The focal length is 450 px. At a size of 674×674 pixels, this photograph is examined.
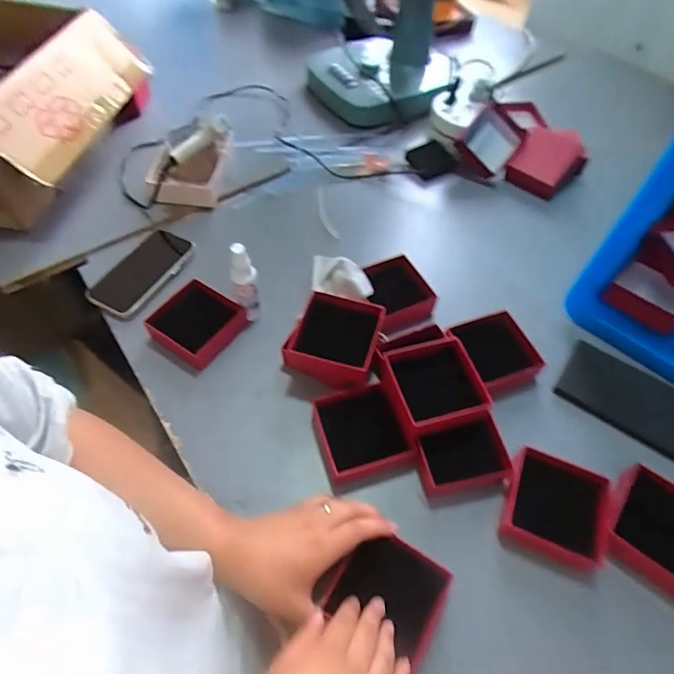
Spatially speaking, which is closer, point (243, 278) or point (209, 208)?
point (243, 278)

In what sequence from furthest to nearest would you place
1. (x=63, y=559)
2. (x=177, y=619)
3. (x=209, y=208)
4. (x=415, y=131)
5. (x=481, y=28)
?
(x=481, y=28) > (x=415, y=131) > (x=209, y=208) > (x=177, y=619) > (x=63, y=559)

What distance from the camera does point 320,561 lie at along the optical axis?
0.39m

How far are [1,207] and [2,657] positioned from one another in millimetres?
597

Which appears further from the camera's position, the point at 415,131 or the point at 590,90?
the point at 590,90

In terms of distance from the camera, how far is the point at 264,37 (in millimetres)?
1096

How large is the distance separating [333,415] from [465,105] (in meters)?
0.63

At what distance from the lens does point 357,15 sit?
100.9 cm

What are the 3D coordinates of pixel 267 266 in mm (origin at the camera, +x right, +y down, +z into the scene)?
(-106, -107, 691)

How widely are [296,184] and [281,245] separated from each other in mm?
133

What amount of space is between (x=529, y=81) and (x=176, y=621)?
123.9 centimetres

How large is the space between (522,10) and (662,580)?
7.280 ft

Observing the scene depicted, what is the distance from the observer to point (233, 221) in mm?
715

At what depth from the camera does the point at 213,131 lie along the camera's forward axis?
2.251 ft

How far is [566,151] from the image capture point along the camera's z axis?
2.527 feet

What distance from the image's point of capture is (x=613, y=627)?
53.0 cm

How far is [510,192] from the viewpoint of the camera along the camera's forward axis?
0.79 metres

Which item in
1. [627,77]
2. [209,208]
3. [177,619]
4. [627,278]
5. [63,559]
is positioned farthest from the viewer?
[627,77]

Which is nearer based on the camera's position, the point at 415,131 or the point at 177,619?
the point at 177,619

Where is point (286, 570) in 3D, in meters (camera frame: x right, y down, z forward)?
(-0.043, 0.198, 0.384)

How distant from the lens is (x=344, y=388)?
0.50 meters

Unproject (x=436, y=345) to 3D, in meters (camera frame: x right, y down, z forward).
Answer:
(0.109, 0.010, 0.495)

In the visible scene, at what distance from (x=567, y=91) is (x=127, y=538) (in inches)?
48.43
